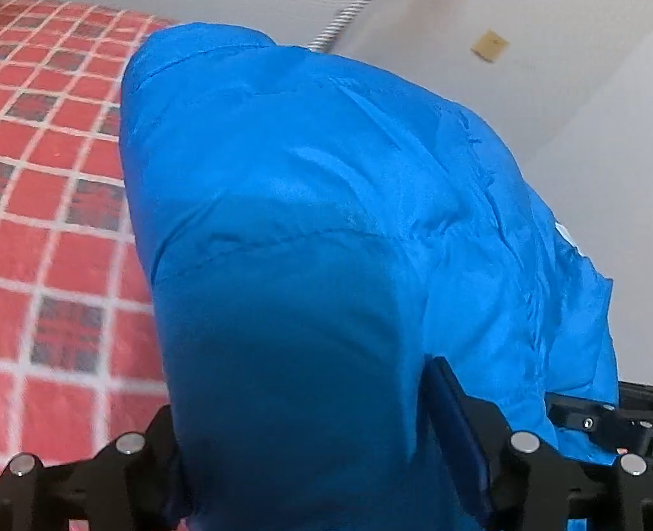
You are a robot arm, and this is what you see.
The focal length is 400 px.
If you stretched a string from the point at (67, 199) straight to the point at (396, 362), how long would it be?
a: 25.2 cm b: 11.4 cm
a
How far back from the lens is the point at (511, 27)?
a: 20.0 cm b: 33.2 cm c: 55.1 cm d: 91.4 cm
d
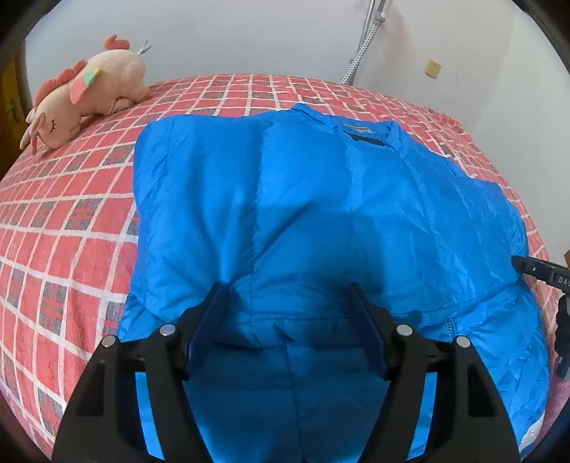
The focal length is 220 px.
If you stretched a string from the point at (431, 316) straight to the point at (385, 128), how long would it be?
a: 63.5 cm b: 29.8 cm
b
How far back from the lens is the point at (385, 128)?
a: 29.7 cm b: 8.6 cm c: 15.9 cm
a
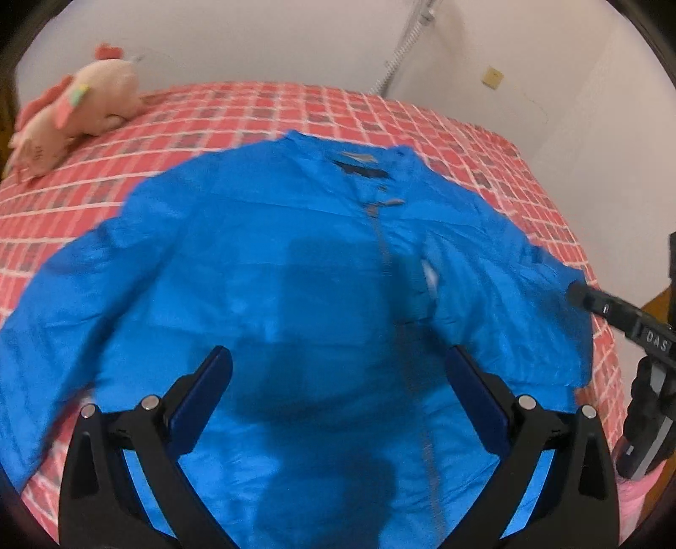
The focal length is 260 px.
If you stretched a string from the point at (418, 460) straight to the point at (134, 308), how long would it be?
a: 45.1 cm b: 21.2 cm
b
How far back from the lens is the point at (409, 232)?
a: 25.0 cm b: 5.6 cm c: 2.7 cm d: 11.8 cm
a
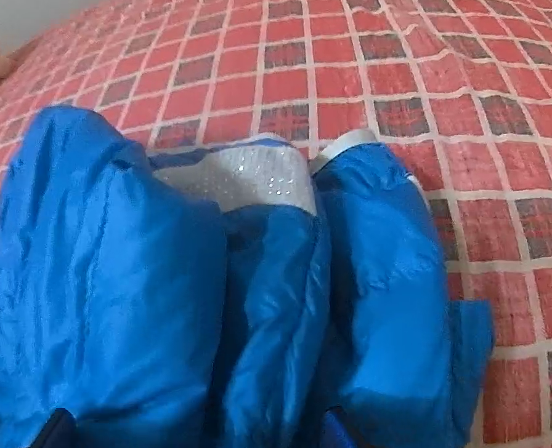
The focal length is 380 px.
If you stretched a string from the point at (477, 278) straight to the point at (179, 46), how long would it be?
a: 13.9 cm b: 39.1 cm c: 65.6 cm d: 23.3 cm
b
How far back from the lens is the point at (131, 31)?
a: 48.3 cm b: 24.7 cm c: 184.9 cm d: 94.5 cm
a
